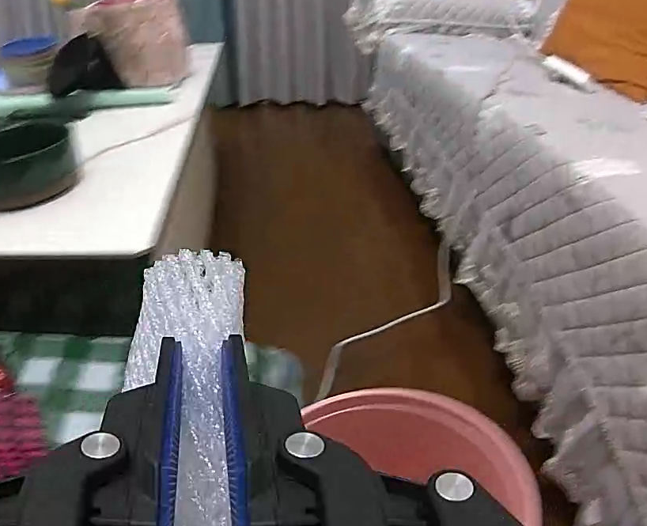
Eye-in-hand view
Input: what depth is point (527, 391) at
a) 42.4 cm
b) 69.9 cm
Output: b
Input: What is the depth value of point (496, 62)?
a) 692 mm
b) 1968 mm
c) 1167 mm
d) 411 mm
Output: c
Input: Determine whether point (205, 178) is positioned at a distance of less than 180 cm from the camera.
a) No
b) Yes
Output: b
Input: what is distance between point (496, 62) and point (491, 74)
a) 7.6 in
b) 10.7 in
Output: a
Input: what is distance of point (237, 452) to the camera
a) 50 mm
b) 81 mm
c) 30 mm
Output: b
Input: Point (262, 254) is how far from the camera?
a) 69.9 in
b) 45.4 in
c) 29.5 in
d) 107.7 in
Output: b
